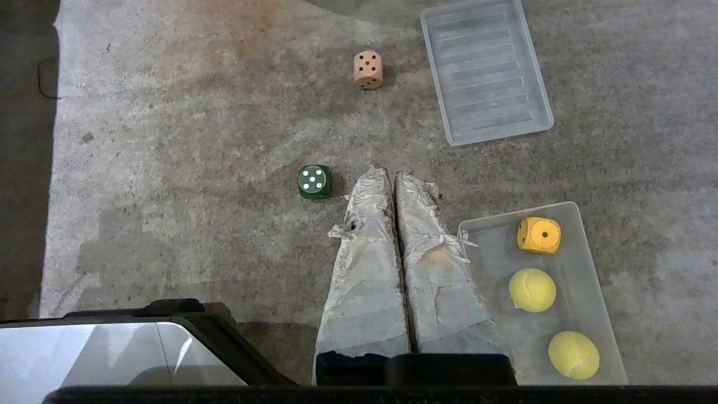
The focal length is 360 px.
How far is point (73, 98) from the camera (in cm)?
71.6
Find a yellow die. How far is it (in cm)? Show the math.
Location: (539, 229)
Endpoints: (537, 251), (541, 217)
Apparent size = sqrt((541 - 537)^2 + (251 - 217)^2) = 34 px
Real size: about 5.4 cm
Distance from the camera = focal length * real size / apparent size = 360 * 5.4 / 34 = 57.2 cm
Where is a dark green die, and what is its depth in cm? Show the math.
Location: (315, 174)
Endpoints: (314, 164), (314, 199)
Apparent size = 199 - 164 = 35 px
Real size: about 5.8 cm
Distance from the camera = focal length * real size / apparent size = 360 * 5.8 / 35 = 59.7 cm
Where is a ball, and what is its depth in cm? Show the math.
Location: (532, 287)
Endpoints: (509, 290), (556, 290)
Apparent size = 556 - 509 = 47 px
Real size: about 6.6 cm
Distance from the camera = focal length * real size / apparent size = 360 * 6.6 / 47 = 50.6 cm
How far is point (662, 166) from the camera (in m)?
0.602
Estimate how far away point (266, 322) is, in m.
0.613
